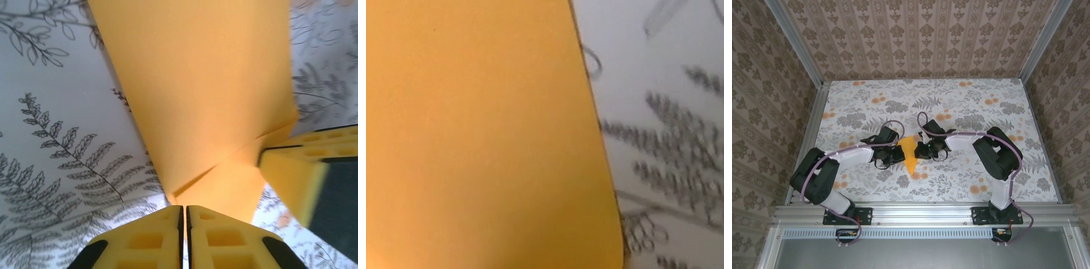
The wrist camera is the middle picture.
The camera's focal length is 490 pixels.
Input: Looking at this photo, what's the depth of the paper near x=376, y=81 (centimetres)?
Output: 8.6 centimetres.
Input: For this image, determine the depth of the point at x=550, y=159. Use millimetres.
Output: 73 millimetres.
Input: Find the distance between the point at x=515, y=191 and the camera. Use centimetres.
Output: 7.7 centimetres.
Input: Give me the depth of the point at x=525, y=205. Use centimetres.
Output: 7.7 centimetres.
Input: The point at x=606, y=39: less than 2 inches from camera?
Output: No.
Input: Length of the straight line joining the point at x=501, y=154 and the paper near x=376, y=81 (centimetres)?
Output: 2.8 centimetres.
